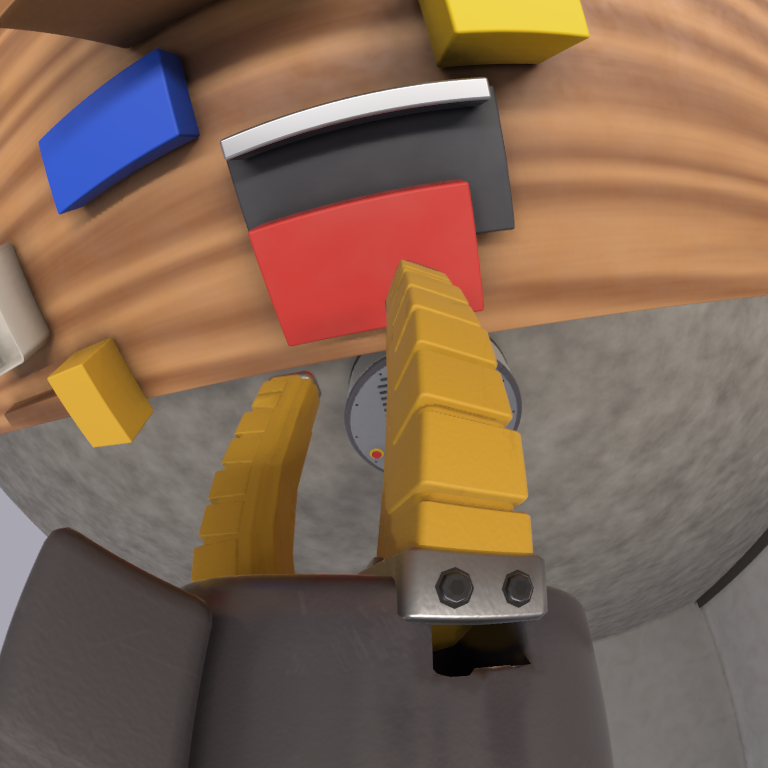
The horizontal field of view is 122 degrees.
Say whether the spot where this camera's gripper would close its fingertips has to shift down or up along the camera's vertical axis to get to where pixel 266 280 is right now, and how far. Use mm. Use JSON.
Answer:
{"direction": "up", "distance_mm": 56}

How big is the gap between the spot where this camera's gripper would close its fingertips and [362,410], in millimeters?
950

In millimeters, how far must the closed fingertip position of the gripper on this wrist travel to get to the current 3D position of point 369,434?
1014

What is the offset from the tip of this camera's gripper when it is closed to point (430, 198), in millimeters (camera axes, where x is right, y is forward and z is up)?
(25, 23, 91)

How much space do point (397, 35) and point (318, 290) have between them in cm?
17.5

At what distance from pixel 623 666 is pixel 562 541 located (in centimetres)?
487.4

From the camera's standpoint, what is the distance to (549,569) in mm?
2275

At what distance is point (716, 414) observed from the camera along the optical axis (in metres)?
1.413

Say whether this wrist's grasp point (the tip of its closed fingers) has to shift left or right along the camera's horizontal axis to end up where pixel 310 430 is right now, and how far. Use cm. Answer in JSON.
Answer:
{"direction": "left", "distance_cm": 2.6}

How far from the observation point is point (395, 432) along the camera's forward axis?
62 millimetres

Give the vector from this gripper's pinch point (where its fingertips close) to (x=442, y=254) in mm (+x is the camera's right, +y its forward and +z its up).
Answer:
(32, 40, 66)

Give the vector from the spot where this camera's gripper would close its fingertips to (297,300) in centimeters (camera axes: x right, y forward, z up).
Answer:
(-4.8, 5.6, 4.5)

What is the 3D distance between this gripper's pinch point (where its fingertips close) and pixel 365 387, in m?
0.897

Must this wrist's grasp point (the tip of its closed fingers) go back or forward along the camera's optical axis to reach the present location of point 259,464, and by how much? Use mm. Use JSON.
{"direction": "back", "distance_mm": 36}

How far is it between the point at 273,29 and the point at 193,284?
19.7cm

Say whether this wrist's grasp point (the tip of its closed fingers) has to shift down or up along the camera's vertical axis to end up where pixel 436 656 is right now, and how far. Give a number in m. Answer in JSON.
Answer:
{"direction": "down", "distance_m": 0.051}

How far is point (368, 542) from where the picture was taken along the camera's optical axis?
1974mm

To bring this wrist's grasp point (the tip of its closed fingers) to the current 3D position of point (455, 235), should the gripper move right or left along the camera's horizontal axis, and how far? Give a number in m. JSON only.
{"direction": "right", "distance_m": 0.039}

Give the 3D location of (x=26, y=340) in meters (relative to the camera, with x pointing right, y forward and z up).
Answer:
(-0.352, 0.228, 0.043)

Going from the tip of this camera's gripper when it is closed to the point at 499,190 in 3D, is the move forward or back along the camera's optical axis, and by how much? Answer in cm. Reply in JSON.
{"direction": "forward", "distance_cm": 3.9}
